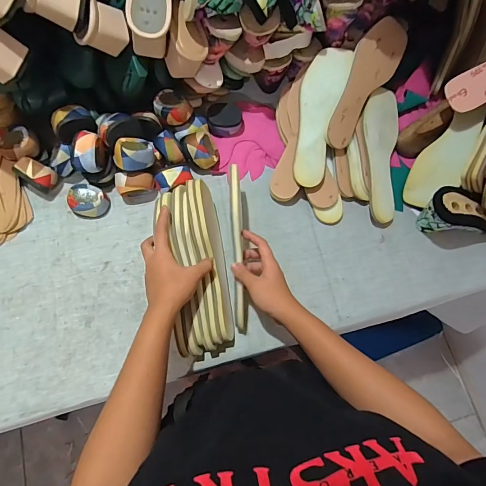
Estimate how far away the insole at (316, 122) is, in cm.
59.2
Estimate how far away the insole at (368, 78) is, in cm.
59.6
